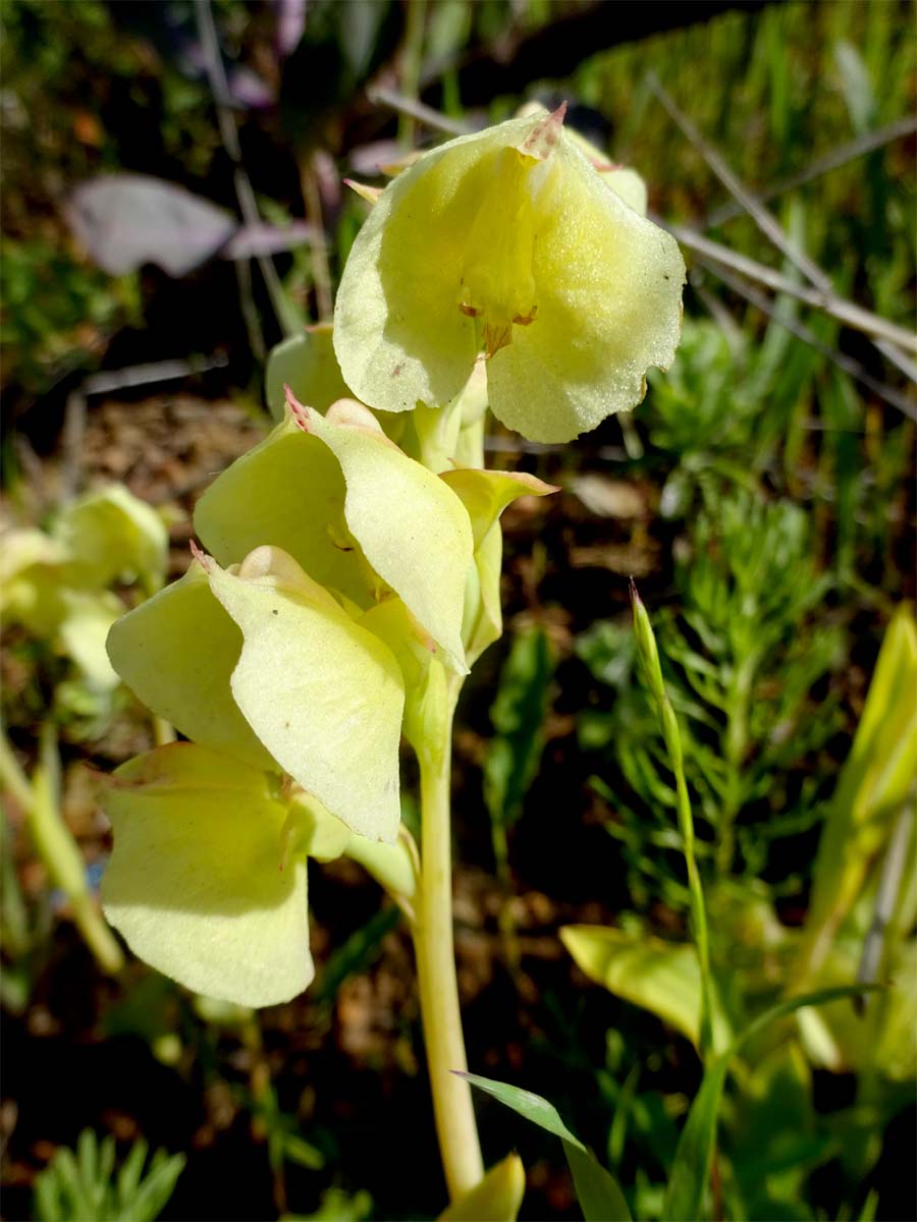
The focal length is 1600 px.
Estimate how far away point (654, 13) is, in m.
0.304
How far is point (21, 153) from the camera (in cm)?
38.6
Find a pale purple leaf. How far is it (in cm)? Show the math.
Pixel: (146, 224)
Edges: (66, 212), (231, 236)
Size in the image = sqrt((231 - 66)^2 + (236 - 212)^2) = 167 px
Actual size ≈ 3.2 cm
Distance = focal length * actual size / size in the image = 1600 * 3.2 / 167 = 30.7 cm
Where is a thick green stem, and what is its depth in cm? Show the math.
Pixel: (442, 977)
Edges: (446, 720), (457, 1197)
Size in the image = sqrt((457 - 446)^2 + (1197 - 720)^2) = 477 px
Actual size ≈ 4.3 cm
Distance = focal length * actual size / size in the image = 1600 * 4.3 / 477 = 14.4 cm
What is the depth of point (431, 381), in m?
0.132
